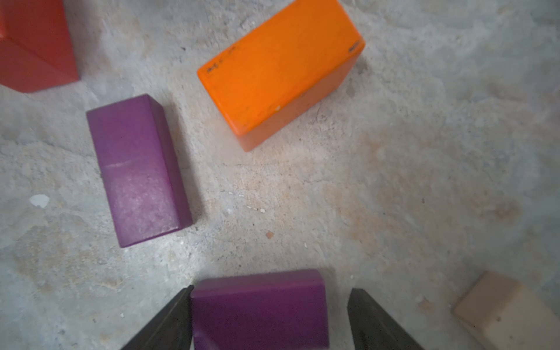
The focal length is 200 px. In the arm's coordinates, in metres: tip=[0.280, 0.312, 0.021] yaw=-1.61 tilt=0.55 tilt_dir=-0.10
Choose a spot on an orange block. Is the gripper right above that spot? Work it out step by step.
Orange block: at (282, 69)
Spot straight below the gripper: (275, 292)
Offset right in the image ≈ 0.001 m
Offset up in the image ≈ 0.087 m
Image right, in the arm's axes = (cos(yaw), sin(yaw)) = (cos(-1.61), sin(-1.61)) = (-0.039, -0.999)
Image up, in the arm's axes = (-sin(yaw), cos(yaw)) = (0.999, -0.039)
Move = offset right · image right + offset up · image up = 0.001 · (-0.039, -0.999) + 0.087 · (0.999, -0.039) = (0.087, -0.004) m
New position = tip + move = (0.280, 0.312) + (0.087, -0.004) = (0.367, 0.308) m
Distance to move = √(0.087² + (-0.004)²) = 0.087 m
Lined up (within 0.02 m)? 0.087 ≥ 0.02, so no
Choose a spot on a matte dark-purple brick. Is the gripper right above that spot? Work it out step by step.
Matte dark-purple brick: at (261, 311)
Spot straight below the gripper: (275, 292)
Offset right in the image ≈ -0.006 m
Offset up in the image ≈ -0.004 m
Image right, in the arm's axes = (cos(yaw), sin(yaw)) = (cos(-1.61), sin(-1.61)) = (-0.039, -0.999)
Image up, in the arm's axes = (-sin(yaw), cos(yaw)) = (0.999, -0.039)
Move = offset right · image right + offset up · image up = -0.006 · (-0.039, -0.999) + (-0.004) · (0.999, -0.039) = (-0.004, 0.006) m
New position = tip + move = (0.280, 0.312) + (-0.004, 0.006) = (0.276, 0.318) m
Distance to move = √((-0.004)² + 0.006²) = 0.007 m
Lined up (within 0.02 m)? 0.007 < 0.02, so yes
